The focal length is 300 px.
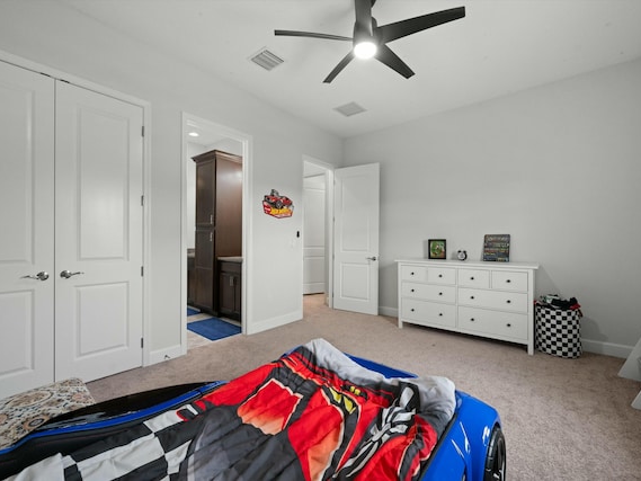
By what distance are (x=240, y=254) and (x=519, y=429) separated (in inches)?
161

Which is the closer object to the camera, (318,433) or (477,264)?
(318,433)

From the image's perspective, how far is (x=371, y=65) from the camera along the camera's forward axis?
9.99 ft

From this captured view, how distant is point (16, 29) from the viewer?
6.82ft

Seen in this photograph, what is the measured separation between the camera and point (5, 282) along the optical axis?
204cm

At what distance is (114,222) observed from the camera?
254 cm

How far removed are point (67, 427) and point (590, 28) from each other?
4.20m

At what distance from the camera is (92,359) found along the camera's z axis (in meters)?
2.42

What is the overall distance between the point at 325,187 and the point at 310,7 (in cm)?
435

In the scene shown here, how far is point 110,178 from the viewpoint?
251 cm

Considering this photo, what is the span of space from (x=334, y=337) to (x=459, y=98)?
334 centimetres

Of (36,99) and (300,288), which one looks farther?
(300,288)

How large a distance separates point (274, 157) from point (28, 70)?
7.74 feet

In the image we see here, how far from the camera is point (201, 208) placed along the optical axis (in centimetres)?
475

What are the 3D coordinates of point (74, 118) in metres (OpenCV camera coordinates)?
(-1.92, -0.95, 2.32)

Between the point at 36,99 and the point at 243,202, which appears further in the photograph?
the point at 243,202

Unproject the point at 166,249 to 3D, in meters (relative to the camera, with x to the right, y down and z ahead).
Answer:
(-1.49, 0.09, 2.87)

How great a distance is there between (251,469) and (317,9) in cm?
284

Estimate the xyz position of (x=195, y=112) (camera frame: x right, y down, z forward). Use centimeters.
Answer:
(-129, -133, 308)

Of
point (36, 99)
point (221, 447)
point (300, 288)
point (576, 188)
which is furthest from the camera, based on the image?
point (300, 288)

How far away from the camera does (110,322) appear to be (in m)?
2.52

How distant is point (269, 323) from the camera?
3861 mm

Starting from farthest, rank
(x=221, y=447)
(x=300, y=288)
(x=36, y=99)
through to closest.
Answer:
(x=300, y=288)
(x=36, y=99)
(x=221, y=447)
